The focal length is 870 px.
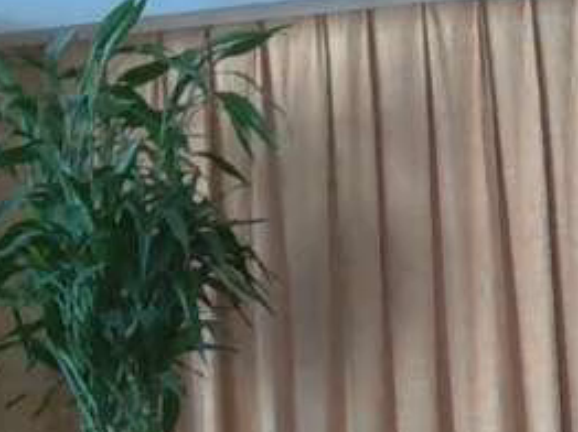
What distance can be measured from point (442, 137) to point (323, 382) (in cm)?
86.7

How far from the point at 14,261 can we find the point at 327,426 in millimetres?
1082

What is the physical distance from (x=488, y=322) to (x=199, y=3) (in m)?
1.295

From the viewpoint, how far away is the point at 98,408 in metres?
2.098

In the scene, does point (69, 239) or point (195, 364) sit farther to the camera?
point (195, 364)

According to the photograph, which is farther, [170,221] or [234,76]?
[234,76]

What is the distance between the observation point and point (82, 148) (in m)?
2.193

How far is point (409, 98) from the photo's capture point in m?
2.834

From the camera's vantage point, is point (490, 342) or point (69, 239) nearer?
point (69, 239)

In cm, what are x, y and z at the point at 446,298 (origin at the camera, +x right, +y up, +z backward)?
(49.6, -26.0, -268.2)

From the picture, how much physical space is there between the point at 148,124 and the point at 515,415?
135.2cm

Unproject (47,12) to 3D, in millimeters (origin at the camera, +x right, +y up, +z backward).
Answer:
(-696, 589, -2764)

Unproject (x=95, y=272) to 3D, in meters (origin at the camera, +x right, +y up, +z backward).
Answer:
(-0.435, -0.135, -2.073)

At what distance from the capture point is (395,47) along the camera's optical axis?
2.879m

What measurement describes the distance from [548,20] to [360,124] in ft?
2.244

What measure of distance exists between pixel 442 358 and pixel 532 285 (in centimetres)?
36.2

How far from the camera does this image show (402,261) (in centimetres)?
273.5

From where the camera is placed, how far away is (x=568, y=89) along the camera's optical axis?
8.874 ft

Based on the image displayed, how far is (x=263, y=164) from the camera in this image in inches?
114.47

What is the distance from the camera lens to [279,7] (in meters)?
2.919

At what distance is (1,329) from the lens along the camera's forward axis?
2.925m
